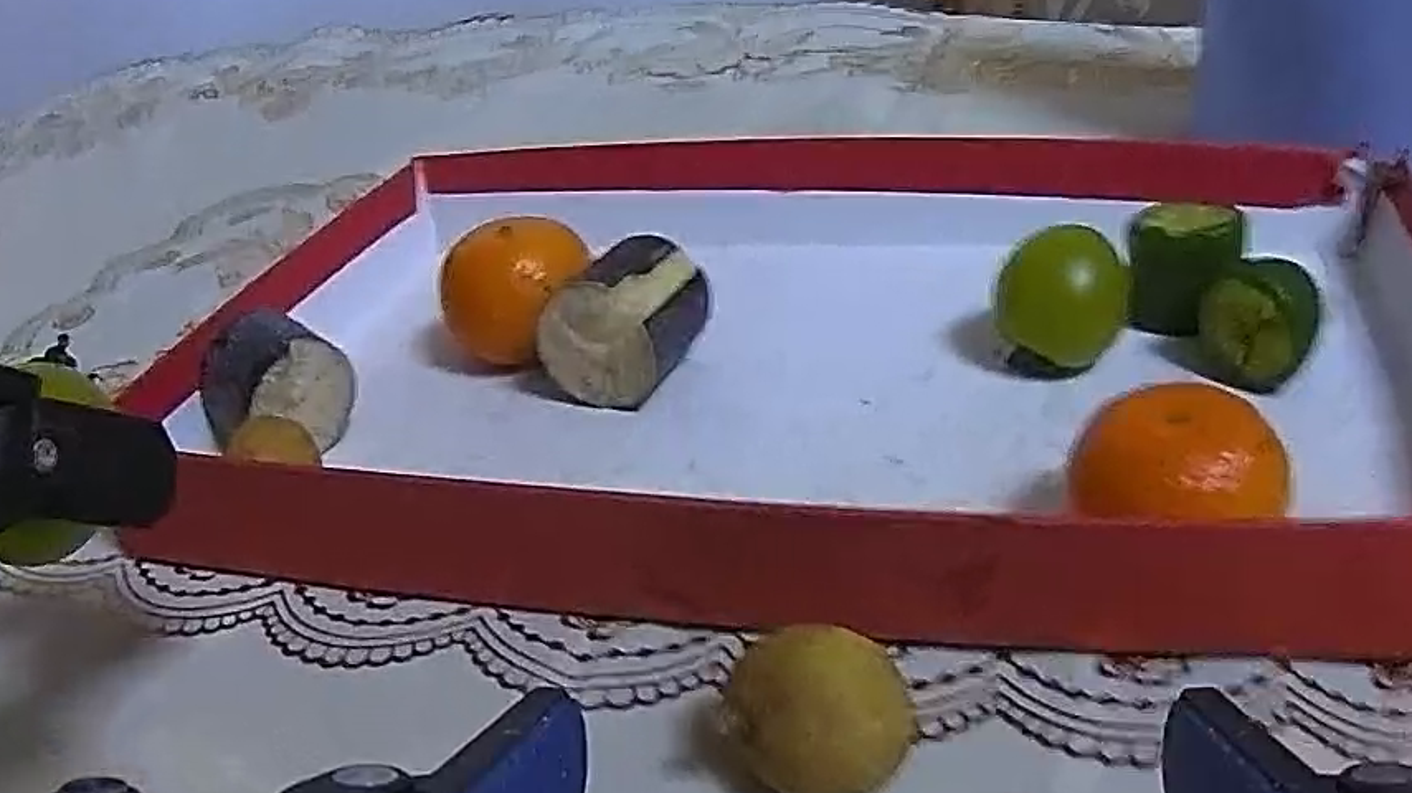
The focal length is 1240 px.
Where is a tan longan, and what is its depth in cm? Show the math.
Location: (818, 716)
Edge pixels: (715, 720), (915, 720)
Span in pixels = 915 - 715 = 200 px
Real span ≈ 3.2 cm
Distance from the camera = focal length · real span / span in pixels = 1240 · 3.2 / 200 = 19.8 cm
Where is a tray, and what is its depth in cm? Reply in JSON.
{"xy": [826, 580], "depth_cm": 22.0}
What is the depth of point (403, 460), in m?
0.291
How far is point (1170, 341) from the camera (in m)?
0.323
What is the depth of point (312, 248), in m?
0.344
